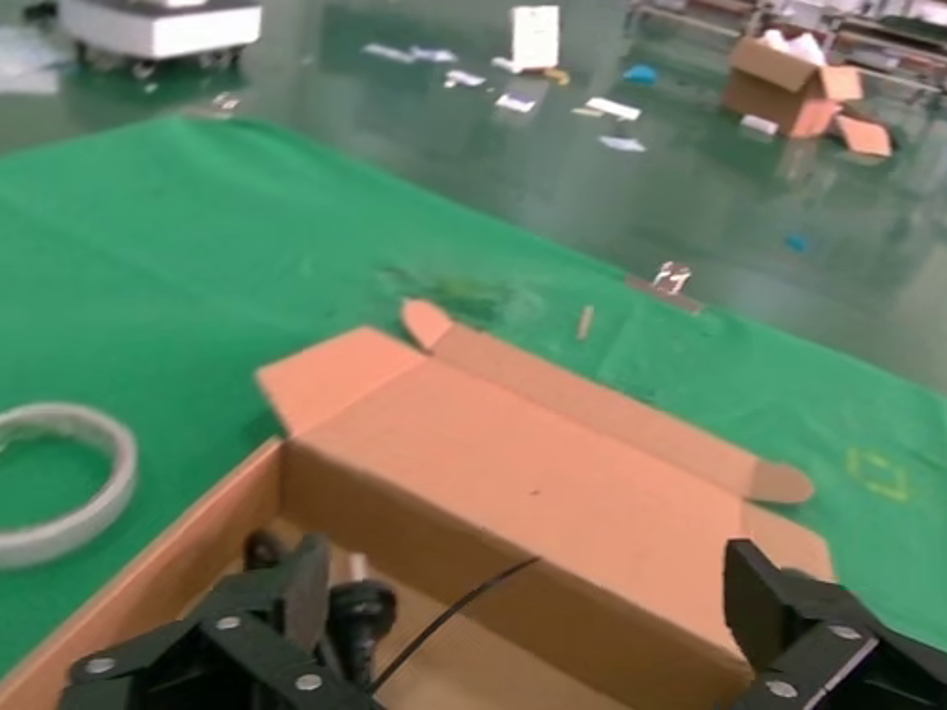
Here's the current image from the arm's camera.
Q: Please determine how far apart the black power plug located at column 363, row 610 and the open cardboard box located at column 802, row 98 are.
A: About 388.1 cm.
